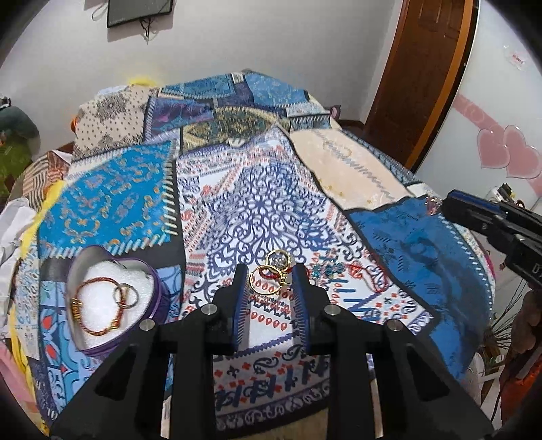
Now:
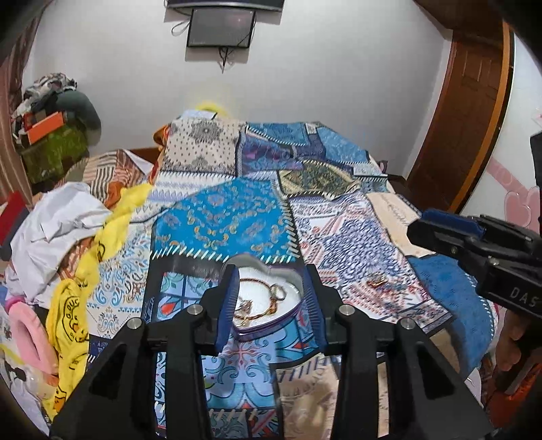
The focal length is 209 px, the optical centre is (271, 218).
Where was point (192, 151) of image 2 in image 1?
[98, 131]
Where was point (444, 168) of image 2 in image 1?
[404, 108]
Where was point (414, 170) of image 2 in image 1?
[372, 113]
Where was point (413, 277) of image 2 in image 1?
[359, 246]
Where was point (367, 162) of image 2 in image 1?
[305, 102]
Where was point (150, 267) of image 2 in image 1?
[40, 277]
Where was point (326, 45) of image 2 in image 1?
out of view
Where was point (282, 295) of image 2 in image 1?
[134, 299]
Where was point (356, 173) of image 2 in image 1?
[290, 114]
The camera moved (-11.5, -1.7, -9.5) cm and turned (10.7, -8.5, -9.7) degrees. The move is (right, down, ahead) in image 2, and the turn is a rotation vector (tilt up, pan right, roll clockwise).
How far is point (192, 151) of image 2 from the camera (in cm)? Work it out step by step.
Same point in image 1: (98, 131)
Lens distortion: too large to triangulate
Depth: about 54.6 cm
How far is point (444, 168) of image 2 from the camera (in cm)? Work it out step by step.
Same point in image 1: (404, 108)
Lens distortion: too large to triangulate
Depth: about 140.9 cm
